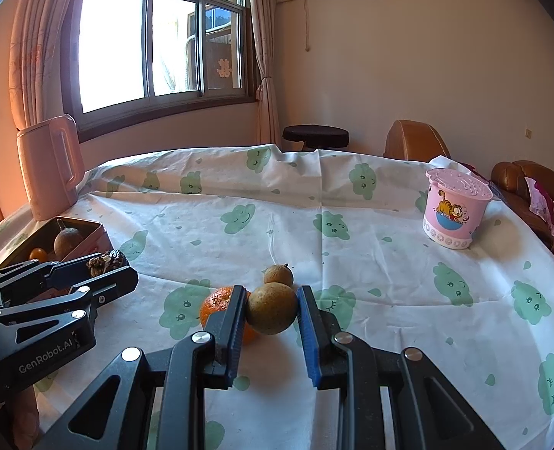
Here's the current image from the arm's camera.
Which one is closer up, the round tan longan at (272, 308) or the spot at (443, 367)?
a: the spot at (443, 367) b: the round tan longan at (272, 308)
b: the round tan longan at (272, 308)
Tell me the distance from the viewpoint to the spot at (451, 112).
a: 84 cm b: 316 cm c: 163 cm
c: 163 cm
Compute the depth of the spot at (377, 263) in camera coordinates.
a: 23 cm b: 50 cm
a: 23 cm
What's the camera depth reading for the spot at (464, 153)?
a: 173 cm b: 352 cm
a: 173 cm
